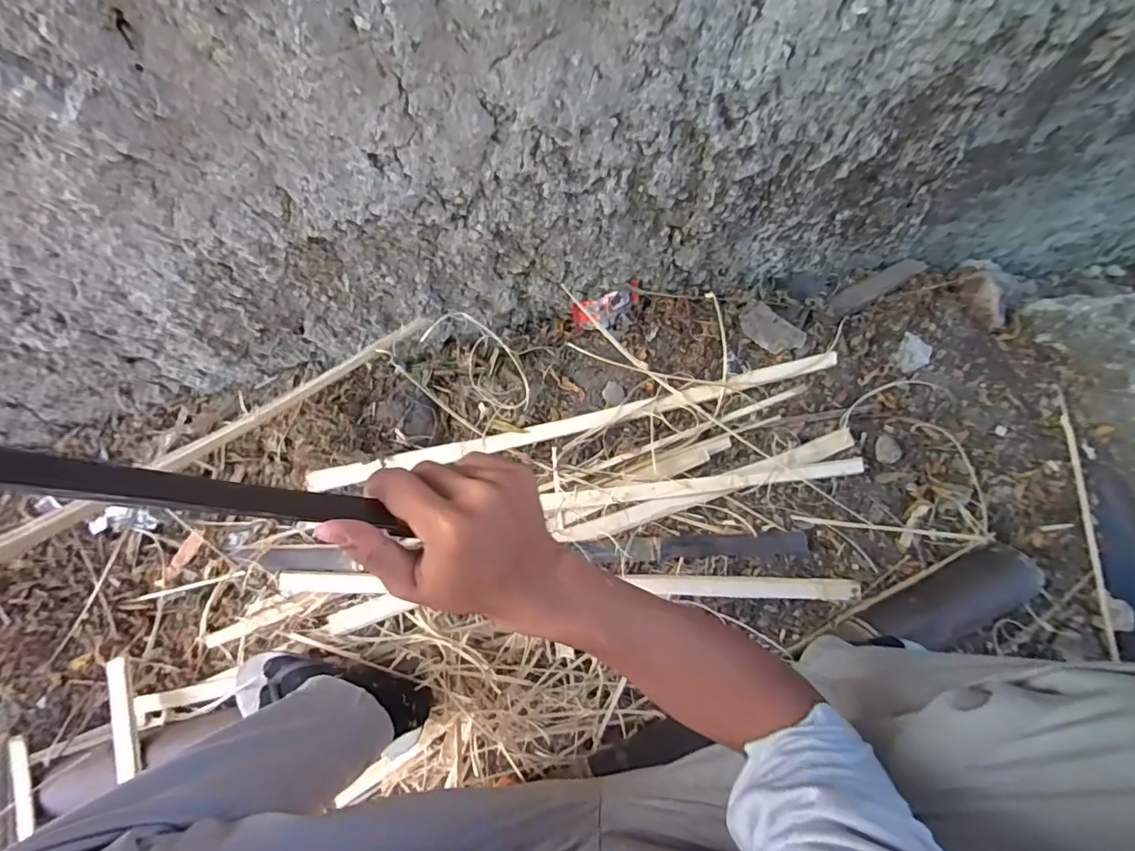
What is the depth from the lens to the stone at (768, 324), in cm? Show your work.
Edges: (743, 308), (800, 348)
Physical size across the view ≈ 11.9 cm
Apparent size = √((800 − 743)² + (348 − 308)²) = 70 px
Focal length ≈ 510 px
Depth = focal length × physical size / apparent size = 510 × 11.9 / 70 = 86.7 cm
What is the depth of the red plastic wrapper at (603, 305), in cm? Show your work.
Edges: (573, 323), (640, 297)
Physical size across the view ≈ 12.2 cm
Apparent size = √((640 − 573)² + (323 − 297)²) = 72 px
Depth = focal length × physical size / apparent size = 510 × 12.2 / 72 = 86.4 cm
